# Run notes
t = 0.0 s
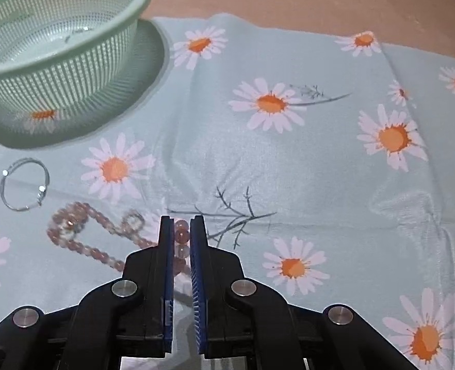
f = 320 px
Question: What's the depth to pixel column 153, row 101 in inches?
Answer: 10 inches

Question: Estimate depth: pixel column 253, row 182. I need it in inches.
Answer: 9 inches

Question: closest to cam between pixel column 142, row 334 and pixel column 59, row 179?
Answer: Pixel column 142, row 334

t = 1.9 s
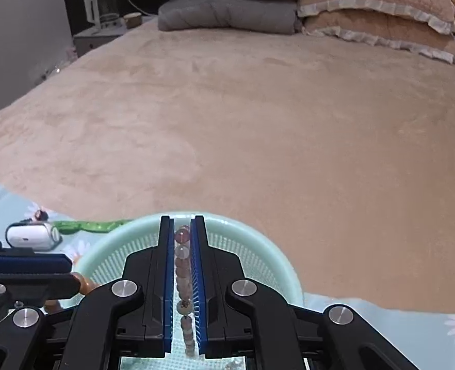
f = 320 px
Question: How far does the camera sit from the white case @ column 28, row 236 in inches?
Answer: 14 inches

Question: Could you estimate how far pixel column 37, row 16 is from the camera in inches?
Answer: 64 inches

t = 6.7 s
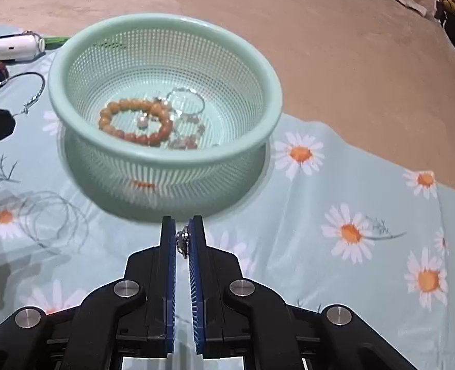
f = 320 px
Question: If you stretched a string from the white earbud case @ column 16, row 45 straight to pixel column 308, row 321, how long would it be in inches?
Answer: 17 inches

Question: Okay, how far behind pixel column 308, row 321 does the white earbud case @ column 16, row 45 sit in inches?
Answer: 10 inches

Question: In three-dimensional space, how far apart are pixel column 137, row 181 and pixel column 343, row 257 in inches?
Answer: 8 inches

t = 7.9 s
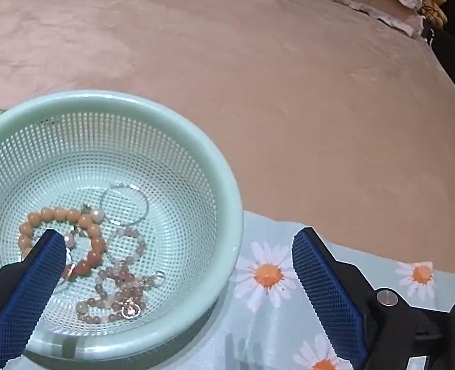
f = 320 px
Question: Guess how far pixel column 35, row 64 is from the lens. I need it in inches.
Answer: 15 inches

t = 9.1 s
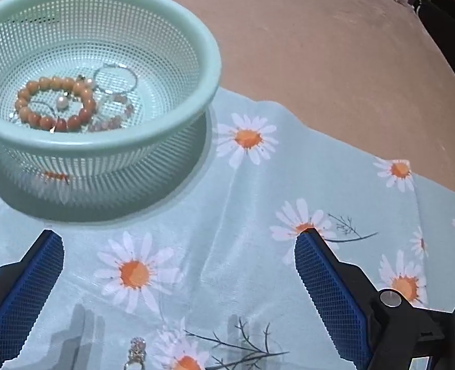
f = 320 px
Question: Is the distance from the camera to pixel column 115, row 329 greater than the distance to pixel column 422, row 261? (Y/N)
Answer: N

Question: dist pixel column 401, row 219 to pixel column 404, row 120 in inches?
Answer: 8 inches

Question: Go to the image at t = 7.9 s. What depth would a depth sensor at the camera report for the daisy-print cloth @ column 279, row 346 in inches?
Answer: 9 inches

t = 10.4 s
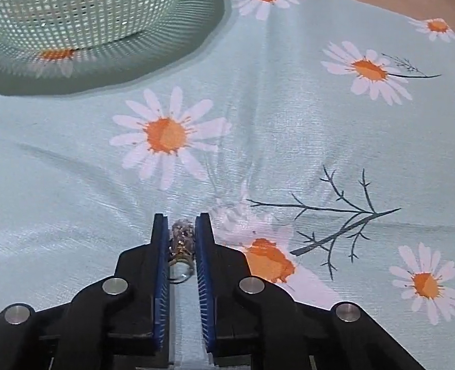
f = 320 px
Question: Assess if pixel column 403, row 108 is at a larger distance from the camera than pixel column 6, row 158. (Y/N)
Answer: Y

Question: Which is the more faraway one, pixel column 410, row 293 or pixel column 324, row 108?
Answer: Pixel column 324, row 108

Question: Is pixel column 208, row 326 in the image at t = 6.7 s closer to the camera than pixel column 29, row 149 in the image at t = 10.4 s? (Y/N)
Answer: Y

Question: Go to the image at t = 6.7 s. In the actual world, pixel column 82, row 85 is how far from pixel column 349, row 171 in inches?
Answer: 12 inches

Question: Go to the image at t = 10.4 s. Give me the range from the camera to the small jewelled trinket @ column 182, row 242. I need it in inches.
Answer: 5 inches

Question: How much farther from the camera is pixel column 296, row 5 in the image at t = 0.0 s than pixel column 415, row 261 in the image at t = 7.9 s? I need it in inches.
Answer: 2 inches

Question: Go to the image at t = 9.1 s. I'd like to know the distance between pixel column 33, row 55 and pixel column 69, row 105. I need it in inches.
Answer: 3 inches

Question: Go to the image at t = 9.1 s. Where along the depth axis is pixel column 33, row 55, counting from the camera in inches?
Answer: 10 inches

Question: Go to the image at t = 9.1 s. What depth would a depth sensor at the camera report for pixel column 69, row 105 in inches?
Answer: 10 inches

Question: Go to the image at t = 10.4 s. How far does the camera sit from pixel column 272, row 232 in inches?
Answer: 5 inches

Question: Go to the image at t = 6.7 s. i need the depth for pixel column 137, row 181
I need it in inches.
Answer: 11 inches

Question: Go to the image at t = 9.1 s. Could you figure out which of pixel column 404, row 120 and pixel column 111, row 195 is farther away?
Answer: Pixel column 404, row 120

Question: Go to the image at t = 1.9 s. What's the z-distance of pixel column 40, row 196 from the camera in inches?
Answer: 18 inches

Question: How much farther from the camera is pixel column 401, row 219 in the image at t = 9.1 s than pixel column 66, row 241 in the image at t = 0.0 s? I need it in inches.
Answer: 3 inches

